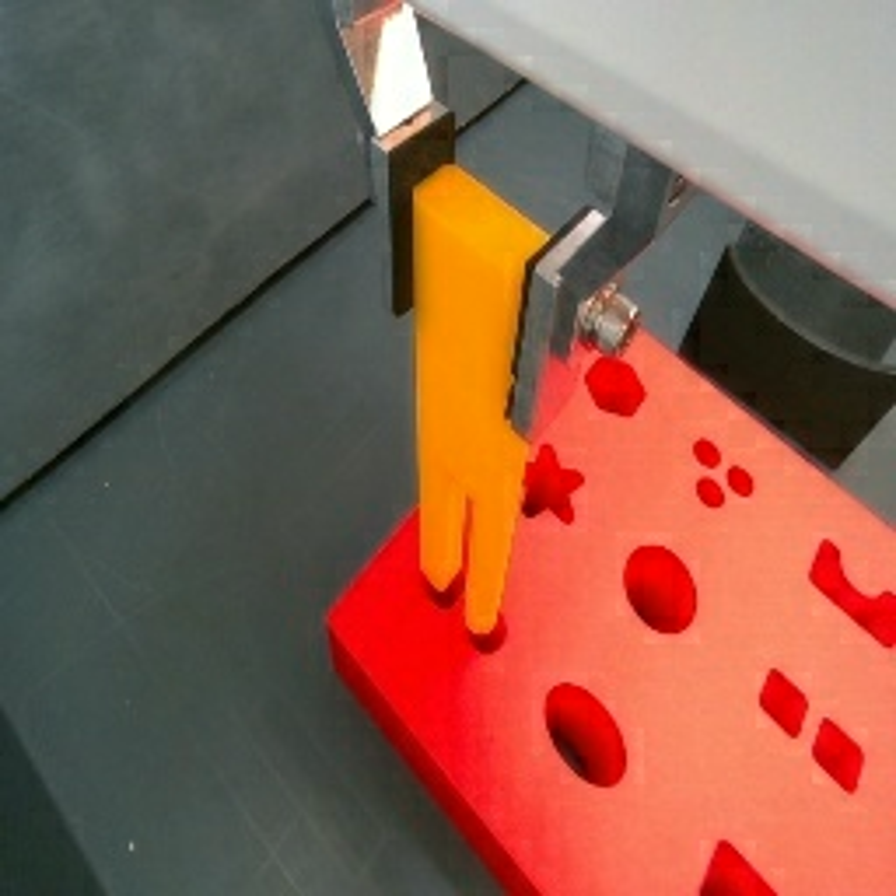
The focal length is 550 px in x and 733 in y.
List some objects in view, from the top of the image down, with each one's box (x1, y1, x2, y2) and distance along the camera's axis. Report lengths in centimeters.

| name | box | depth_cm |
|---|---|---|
| black cylinder | [682, 228, 896, 469] | 34.8 |
| red board with holes | [329, 336, 896, 896] | 24.3 |

